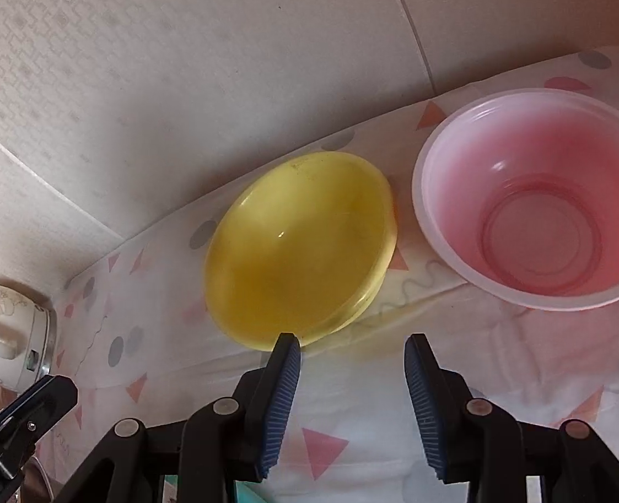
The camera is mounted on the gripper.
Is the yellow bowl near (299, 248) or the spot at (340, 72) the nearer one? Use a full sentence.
Out of the yellow bowl near (299, 248) and the spot at (340, 72), closest to the camera is the yellow bowl near (299, 248).
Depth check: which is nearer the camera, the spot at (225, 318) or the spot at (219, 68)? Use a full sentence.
Comparing how far the spot at (225, 318) and the spot at (219, 68) are from the camera, the nearer is the spot at (225, 318).
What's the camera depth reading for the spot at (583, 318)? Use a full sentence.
In camera coordinates, the spot at (583, 318) has a depth of 11.4 cm.
